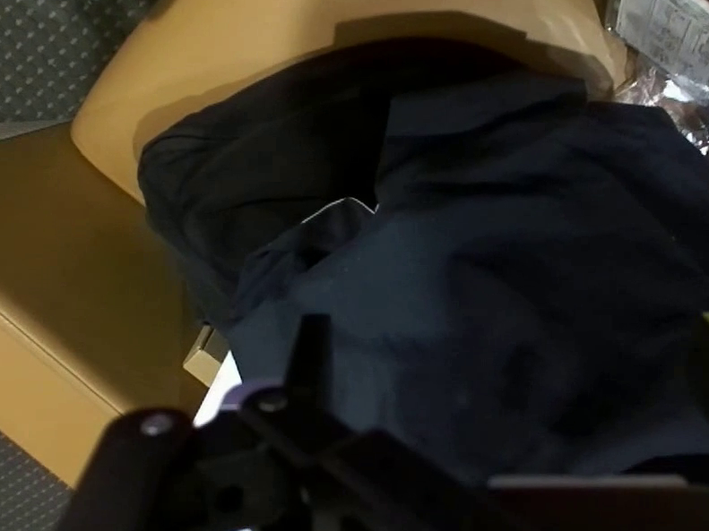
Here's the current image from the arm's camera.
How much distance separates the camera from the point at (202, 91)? 67.2 centimetres.
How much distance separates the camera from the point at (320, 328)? 14.5 centimetres.
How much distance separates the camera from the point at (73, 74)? 117.4 centimetres.
